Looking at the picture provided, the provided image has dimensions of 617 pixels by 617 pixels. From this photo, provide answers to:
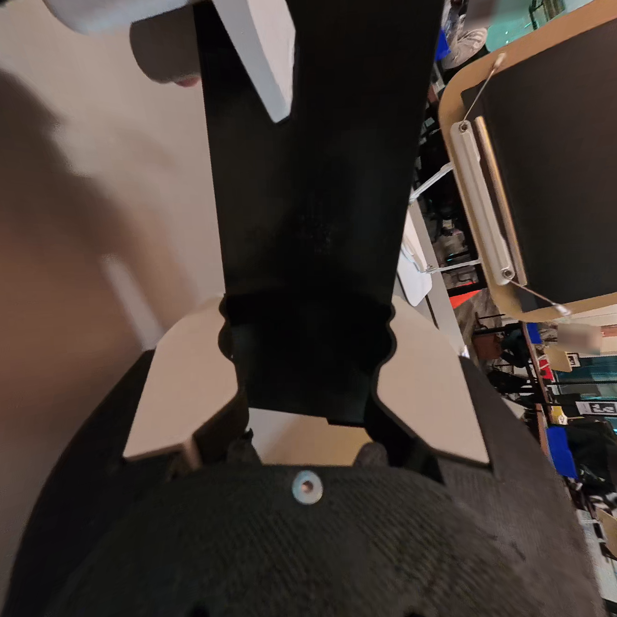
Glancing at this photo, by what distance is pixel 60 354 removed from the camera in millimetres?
117

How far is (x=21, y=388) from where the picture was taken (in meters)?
0.11

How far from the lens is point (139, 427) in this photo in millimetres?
64

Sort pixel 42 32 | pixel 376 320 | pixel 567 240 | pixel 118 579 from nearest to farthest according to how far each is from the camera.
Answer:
pixel 118 579 < pixel 376 320 < pixel 42 32 < pixel 567 240

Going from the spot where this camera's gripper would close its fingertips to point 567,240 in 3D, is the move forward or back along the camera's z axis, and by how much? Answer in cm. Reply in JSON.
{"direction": "forward", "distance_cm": 16.6}

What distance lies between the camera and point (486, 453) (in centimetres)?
6.1

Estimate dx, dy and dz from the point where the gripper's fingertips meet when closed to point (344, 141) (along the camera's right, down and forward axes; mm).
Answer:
(11, -45, -64)

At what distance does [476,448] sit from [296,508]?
1.77 inches

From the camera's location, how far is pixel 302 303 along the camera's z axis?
0.11m

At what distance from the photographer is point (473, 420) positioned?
6.8 cm

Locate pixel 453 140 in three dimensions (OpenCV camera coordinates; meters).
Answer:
(0.186, -0.216, 0.332)

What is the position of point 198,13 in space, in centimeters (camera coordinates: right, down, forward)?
(-3.2, -8.5, 7.5)

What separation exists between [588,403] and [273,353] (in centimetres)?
332.3

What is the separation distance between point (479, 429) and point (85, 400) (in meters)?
0.16

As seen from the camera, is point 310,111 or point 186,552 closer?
point 186,552

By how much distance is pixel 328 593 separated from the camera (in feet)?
0.13

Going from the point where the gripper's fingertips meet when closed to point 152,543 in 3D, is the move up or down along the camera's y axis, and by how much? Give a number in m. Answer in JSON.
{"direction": "down", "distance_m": 0.046}

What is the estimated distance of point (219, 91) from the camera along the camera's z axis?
81 mm

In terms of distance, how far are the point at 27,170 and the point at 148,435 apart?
0.15 m

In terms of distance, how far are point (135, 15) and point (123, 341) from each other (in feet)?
0.42

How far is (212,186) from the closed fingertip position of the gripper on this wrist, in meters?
0.12

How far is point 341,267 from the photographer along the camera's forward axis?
101 millimetres

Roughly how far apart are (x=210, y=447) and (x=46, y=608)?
0.03 m

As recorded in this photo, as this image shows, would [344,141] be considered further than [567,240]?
No

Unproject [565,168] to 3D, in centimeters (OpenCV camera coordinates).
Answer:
(30.1, -16.4, 30.3)

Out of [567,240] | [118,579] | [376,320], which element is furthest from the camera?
[567,240]
